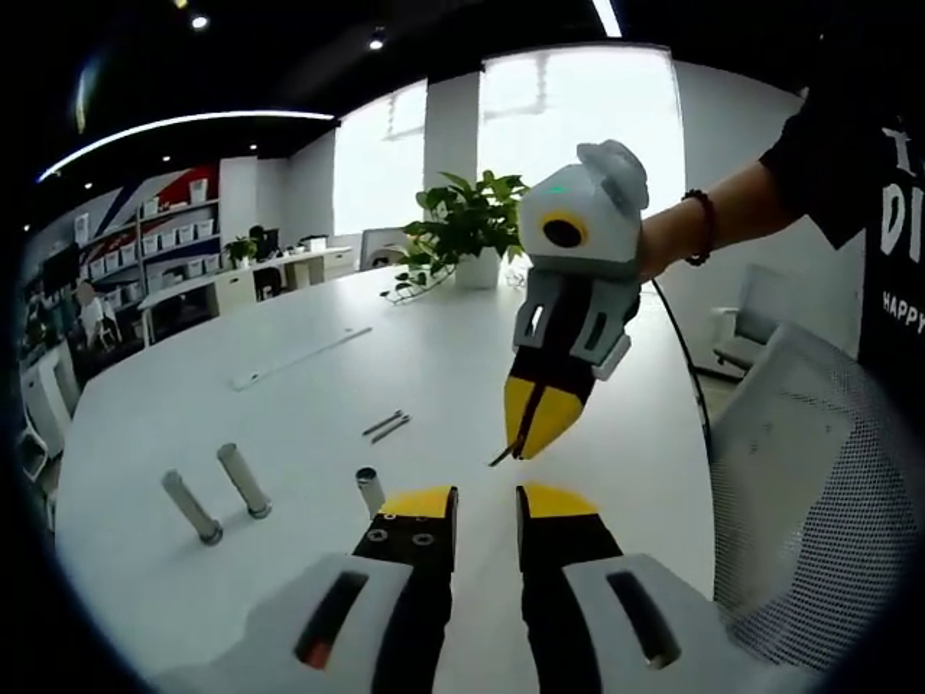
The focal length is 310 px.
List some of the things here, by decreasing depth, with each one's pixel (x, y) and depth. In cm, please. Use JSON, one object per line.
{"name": "green potted plant", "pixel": [240, 250], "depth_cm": 228.4}
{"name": "white desk", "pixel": [230, 289], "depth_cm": 197.4}
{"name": "green potted plant", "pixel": [467, 230], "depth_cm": 77.4}
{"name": "metal cylinder", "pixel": [367, 480], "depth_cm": 15.8}
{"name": "metal cylinder", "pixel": [229, 456], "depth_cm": 15.3}

